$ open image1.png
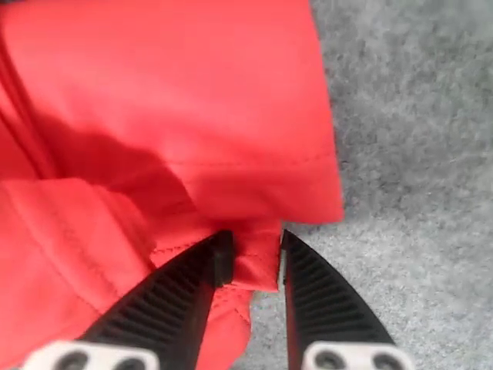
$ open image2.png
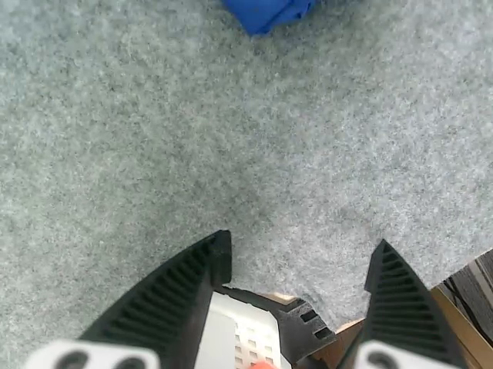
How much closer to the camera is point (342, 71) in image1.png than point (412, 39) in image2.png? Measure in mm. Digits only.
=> 70
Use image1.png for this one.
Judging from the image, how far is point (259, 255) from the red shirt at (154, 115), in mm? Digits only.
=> 60
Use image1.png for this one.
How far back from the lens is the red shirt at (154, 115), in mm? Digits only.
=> 98
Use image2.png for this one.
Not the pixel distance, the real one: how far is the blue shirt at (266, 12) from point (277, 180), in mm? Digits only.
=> 85
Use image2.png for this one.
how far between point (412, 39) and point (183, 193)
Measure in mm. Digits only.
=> 143
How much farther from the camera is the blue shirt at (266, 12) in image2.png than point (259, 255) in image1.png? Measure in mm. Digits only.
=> 20
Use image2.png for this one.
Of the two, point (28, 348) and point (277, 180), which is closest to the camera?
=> point (277, 180)
